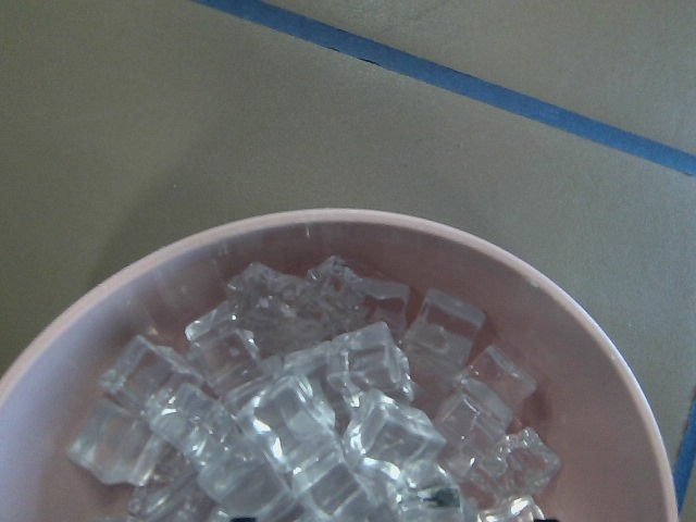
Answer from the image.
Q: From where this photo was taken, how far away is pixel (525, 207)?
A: 24 centimeters.
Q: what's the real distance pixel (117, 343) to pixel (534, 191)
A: 19 centimeters.
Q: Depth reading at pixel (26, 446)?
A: 14 centimeters.
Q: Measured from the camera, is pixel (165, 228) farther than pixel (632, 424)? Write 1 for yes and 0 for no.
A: 1
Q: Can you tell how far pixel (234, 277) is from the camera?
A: 17 centimeters.
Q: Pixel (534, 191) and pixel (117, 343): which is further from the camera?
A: Pixel (534, 191).
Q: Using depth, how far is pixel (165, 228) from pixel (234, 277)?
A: 7 centimeters.
